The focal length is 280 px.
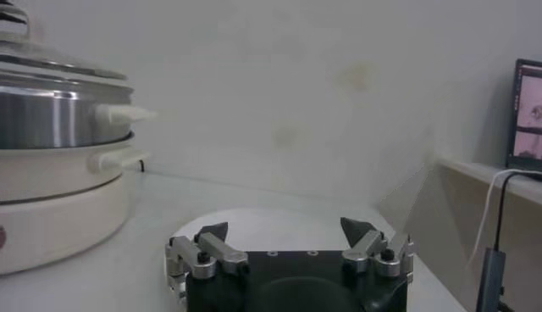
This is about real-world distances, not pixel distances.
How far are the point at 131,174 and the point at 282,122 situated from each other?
0.406 meters

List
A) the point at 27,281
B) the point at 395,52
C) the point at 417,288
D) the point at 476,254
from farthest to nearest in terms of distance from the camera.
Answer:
1. the point at 476,254
2. the point at 395,52
3. the point at 417,288
4. the point at 27,281

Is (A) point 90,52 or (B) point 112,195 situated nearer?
(B) point 112,195

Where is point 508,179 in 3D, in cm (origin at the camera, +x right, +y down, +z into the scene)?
(41.5, 3.5, 49.2)

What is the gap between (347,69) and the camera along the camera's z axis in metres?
0.679

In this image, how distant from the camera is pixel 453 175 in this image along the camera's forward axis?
0.715 metres

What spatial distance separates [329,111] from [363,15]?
0.233 m

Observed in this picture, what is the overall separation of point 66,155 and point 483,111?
84.6 centimetres

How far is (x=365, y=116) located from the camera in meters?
0.699

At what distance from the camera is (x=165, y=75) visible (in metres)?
0.701

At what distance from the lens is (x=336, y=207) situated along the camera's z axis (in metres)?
0.693

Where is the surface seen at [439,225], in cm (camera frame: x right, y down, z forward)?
(44.6, 17.9, 75.0)

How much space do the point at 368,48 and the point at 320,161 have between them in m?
0.295

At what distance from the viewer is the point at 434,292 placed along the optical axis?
402 mm

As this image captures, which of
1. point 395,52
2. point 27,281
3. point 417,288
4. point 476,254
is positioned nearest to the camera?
point 27,281

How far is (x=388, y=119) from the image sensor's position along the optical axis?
0.698 meters

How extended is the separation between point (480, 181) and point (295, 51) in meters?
0.578

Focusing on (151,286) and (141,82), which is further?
(141,82)

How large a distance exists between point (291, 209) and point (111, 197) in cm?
36.4

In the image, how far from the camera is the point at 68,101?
312 millimetres

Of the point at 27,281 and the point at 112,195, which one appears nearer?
the point at 27,281

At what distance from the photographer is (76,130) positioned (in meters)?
0.325

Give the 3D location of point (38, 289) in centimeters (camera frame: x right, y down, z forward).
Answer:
(-25.8, 14.3, 30.6)
